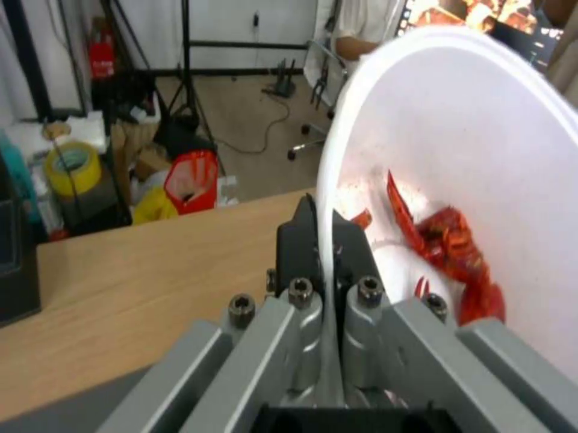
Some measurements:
(1) Which of the point at (x=380, y=231) or the point at (x=261, y=284) is the shorter distance from the camera? Reply in plain English.
Solution: The point at (x=380, y=231) is closer.
(2) Which of the point at (x=185, y=133) or the point at (x=295, y=132) is the shorter distance from the camera? Reply in plain English.
Solution: The point at (x=185, y=133) is closer.
(3) Which of the point at (x=511, y=310) or the point at (x=70, y=47) is the shorter distance from the camera? Reply in plain English.
Solution: The point at (x=511, y=310) is closer.
